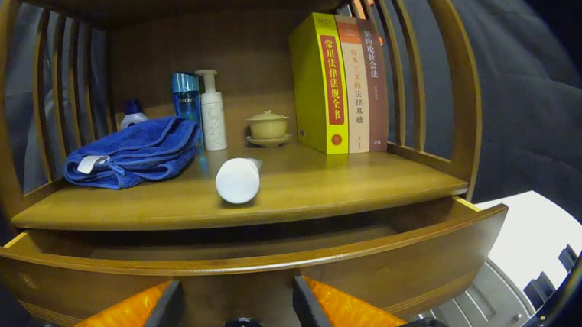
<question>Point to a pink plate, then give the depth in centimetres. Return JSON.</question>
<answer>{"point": null, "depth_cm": null}</answer>
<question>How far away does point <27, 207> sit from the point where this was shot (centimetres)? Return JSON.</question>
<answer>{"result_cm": 18.9}</answer>
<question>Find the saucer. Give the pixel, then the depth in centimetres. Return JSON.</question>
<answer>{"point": [268, 142], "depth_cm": 50.7}</answer>
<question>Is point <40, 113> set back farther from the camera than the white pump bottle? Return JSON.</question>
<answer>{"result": false}</answer>
